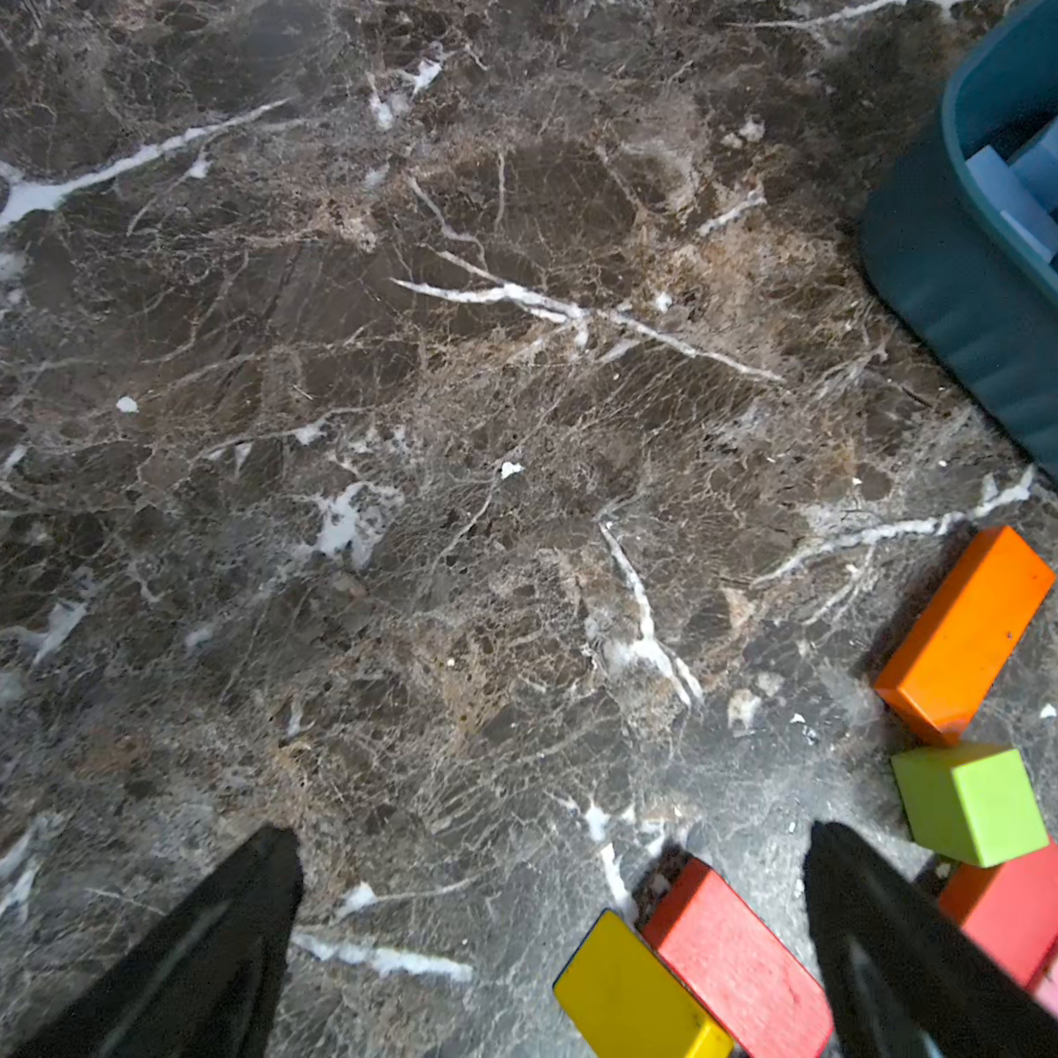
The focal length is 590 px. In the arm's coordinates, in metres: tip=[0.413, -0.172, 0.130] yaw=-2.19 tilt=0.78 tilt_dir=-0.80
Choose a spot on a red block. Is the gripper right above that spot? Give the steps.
Red block: at (730, 960)
Going straight down, the gripper lands at: (485, 775)
Gap right in the picture ≈ 0.077 m
Gap up in the picture ≈ -0.052 m
Picture right, in the arm's axes = (cos(yaw), sin(yaw)) = (cos(-2.19), sin(-2.19)) = (-0.580, -0.814)
Picture up, in the arm's axes = (-sin(yaw), cos(yaw)) = (0.814, -0.580)
Move = gap right × picture right + gap up × picture up = 0.077 × (-0.580, -0.814) + (-0.052) × (0.814, -0.580) = (-0.087, -0.033) m
Goal = tip + move = (0.413, -0.172) + (-0.087, -0.033) = (0.326, -0.205) m
Length of the move = √((-0.087)² + (-0.033)²) = 0.093 m
Lined up (within 0.02 m)? 0.093 ≥ 0.02, so no
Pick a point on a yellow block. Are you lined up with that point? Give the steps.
Yellow block: at (637, 1016)
Going straight down, the gripper lands at: (485, 775)
Gap right in the picture ≈ 0.046 m
Gap up in the picture ≈ -0.062 m
Picture right, in the arm's axes = (cos(yaw), sin(yaw)) = (cos(-2.19), sin(-2.19)) = (-0.580, -0.814)
Picture up, in the arm's axes = (-sin(yaw), cos(yaw)) = (0.814, -0.580)
Move = gap right × picture right + gap up × picture up = 0.046 × (-0.580, -0.814) + (-0.062) × (0.814, -0.580) = (-0.077, -0.001) m
Goal = tip + move = (0.413, -0.172) + (-0.077, -0.001) = (0.336, -0.173) m
Length of the move = √((-0.077)² + (-0.001)²) = 0.077 m
Lined up (within 0.02 m)? 0.077 ≥ 0.02, so no
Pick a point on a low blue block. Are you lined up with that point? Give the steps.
Low blue block: at (1054, 167)
Going straight down, the gripper lands at: (485, 775)
Gap right in the picture ≈ 0.264 m
Gap up in the picture ≈ 0.248 m
Picture right, in the arm's axes = (cos(yaw), sin(yaw)) = (cos(-2.19), sin(-2.19)) = (-0.580, -0.814)
Picture up, in the arm's axes = (-sin(yaw), cos(yaw)) = (0.814, -0.580)
Move = gap right × picture right + gap up × picture up = 0.264 × (-0.580, -0.814) + 0.248 × (0.814, -0.580) = (0.049, -0.359) m
Goal = tip + move = (0.413, -0.172) + (0.049, -0.359) = (0.462, -0.531) m
Length of the move = √(0.049² + (-0.359)²) = 0.362 m
Lined up (within 0.02 m)? 0.362 ≥ 0.02, so no
